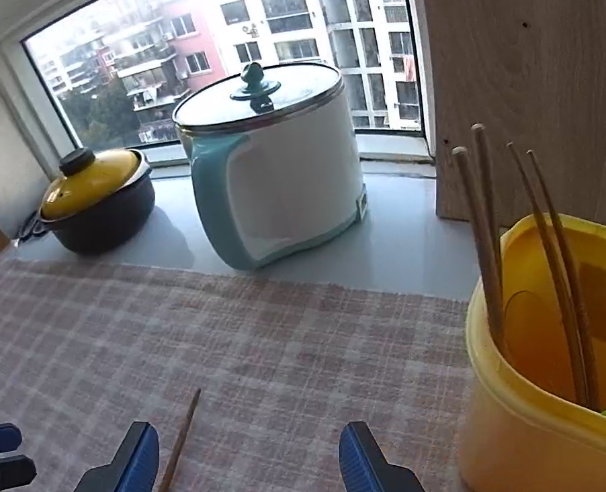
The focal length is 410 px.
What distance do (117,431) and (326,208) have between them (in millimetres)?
273

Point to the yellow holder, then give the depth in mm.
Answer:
(594, 435), 105 mm

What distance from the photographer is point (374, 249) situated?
15.89 inches

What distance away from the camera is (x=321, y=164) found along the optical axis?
366 millimetres

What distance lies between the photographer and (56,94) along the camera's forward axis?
2.119ft

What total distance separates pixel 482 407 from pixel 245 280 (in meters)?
0.276

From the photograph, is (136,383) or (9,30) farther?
(9,30)

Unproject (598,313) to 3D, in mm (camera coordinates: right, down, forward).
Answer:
(175, 29, 195)

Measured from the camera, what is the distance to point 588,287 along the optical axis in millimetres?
193

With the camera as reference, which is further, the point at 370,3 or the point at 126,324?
the point at 370,3

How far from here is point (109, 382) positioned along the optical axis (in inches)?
12.92

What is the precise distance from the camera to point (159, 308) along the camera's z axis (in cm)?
39.1

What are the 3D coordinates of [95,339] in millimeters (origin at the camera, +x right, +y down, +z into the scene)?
(-210, 90, 373)

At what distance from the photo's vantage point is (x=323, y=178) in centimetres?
37.3

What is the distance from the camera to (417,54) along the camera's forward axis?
0.444 meters

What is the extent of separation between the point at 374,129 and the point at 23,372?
52.4 centimetres

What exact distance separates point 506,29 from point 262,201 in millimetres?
274

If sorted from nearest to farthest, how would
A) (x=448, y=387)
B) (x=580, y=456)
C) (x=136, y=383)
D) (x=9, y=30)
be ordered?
1. (x=580, y=456)
2. (x=448, y=387)
3. (x=136, y=383)
4. (x=9, y=30)
